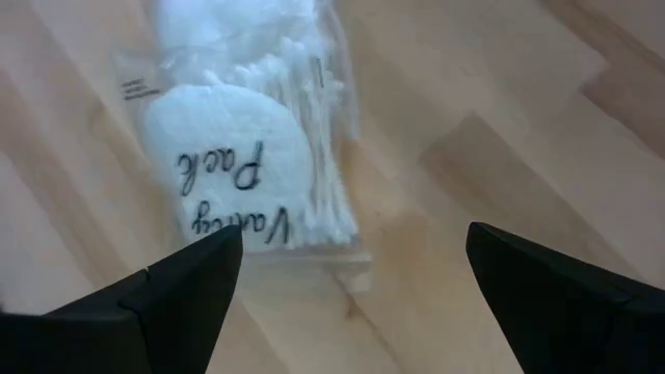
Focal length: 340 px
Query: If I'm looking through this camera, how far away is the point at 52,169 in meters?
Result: 0.200
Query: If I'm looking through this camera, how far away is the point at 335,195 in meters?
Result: 0.136
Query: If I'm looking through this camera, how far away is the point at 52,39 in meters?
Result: 0.201
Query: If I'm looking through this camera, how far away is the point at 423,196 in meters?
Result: 0.140
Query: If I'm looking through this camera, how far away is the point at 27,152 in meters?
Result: 0.206
